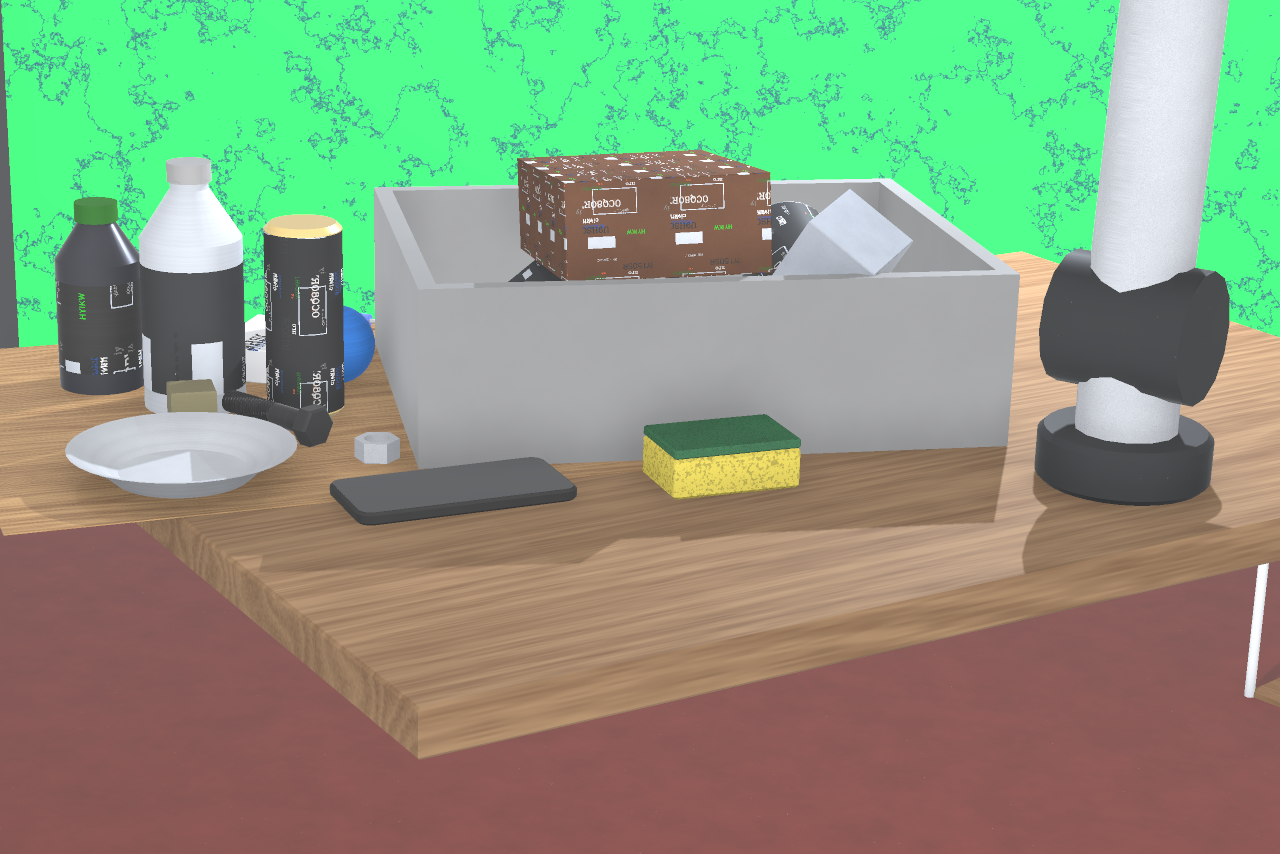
- Estimate the can at (304, 311)'s real width, not how big it looks in the image.
Options: 0.03 m | 0.09 m | 0.15 m | 0.05 m
- 0.05 m
- Looking at this picture, how long is the can at (304, 311)?
Options: 0.20 m | 0.48 m | 0.13 m | 0.31 m
- 0.13 m
- Tell me how long the sponge at (721, 456) is, end to end.
Options: 0.19 m | 0.10 m | 0.36 m | 0.69 m
- 0.10 m
